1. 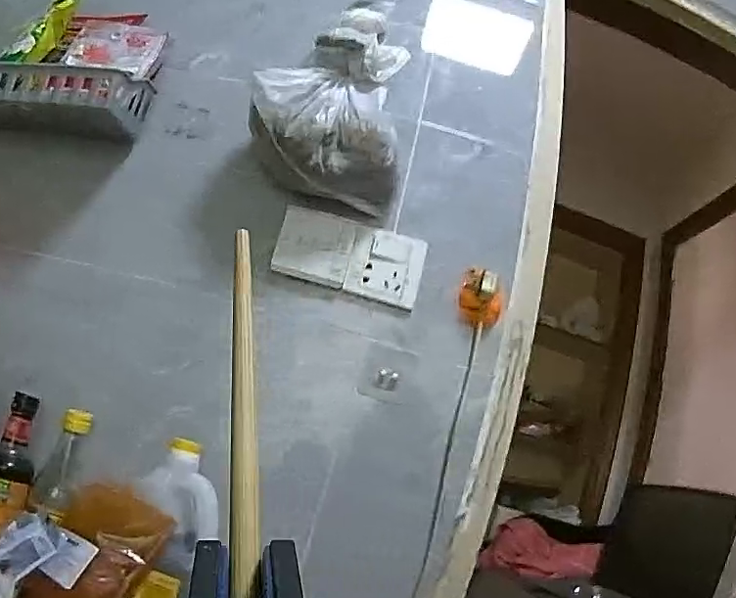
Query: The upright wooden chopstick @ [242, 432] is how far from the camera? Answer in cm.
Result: 14.5 cm.
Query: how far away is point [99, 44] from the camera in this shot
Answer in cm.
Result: 67.0 cm.
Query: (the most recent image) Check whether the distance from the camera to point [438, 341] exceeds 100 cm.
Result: No.
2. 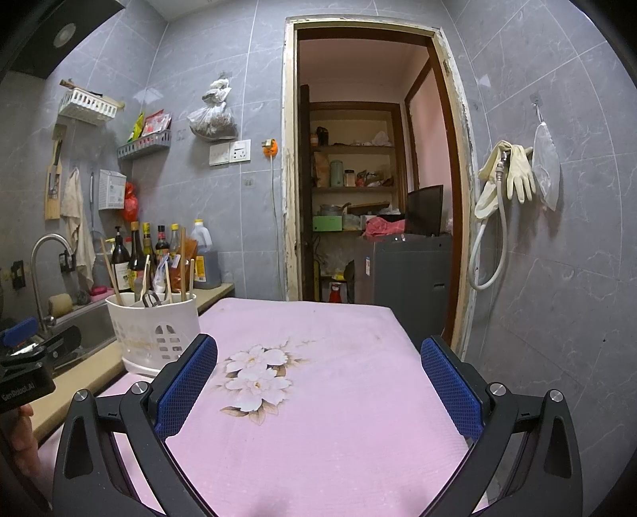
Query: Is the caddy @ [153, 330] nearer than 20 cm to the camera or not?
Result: No.
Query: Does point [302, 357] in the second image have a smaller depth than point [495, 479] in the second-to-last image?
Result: Yes.
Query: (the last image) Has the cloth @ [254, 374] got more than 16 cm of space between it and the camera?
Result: Yes.
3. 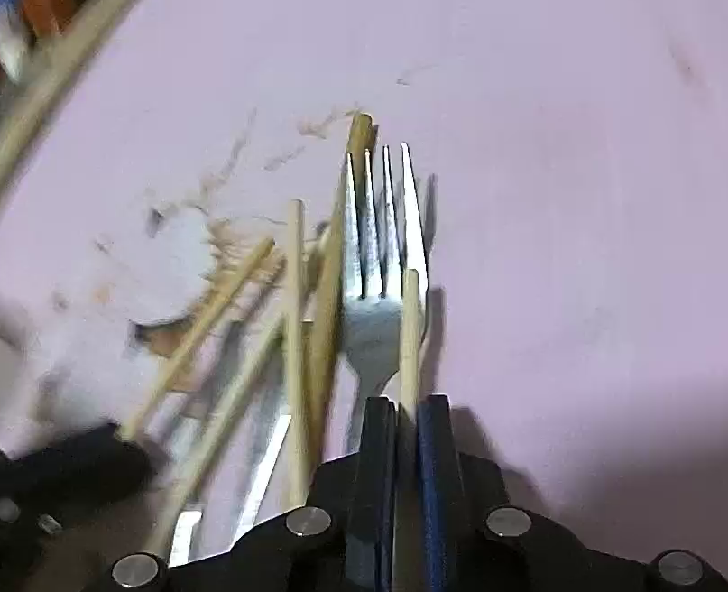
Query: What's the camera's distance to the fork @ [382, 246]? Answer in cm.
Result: 16.0 cm.
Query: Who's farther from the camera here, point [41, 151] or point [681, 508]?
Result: Point [41, 151].
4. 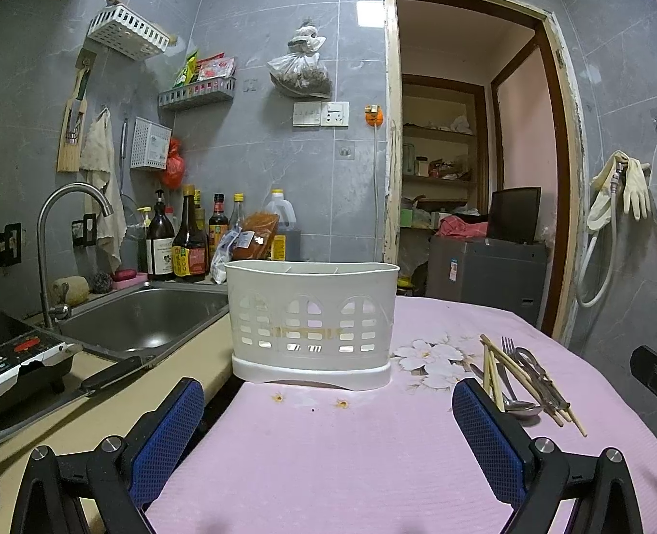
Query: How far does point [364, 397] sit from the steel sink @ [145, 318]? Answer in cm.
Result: 63.5 cm.
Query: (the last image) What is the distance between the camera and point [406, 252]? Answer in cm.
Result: 216.3 cm.
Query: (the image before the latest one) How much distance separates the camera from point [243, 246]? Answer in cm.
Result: 19.4 cm.
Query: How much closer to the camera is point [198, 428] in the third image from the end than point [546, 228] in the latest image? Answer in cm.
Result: 97.4 cm.
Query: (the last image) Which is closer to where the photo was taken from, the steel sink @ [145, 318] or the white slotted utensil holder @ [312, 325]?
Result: The white slotted utensil holder.
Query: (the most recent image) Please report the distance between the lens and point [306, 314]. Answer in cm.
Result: 28.8 cm.
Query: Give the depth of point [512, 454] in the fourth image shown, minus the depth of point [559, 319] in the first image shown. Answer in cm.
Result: -205.1 cm.
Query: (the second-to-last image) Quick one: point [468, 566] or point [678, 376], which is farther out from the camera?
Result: Point [678, 376].
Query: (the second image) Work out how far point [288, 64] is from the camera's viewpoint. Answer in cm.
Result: 75.9 cm.
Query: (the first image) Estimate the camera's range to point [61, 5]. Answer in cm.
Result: 67.6 cm.
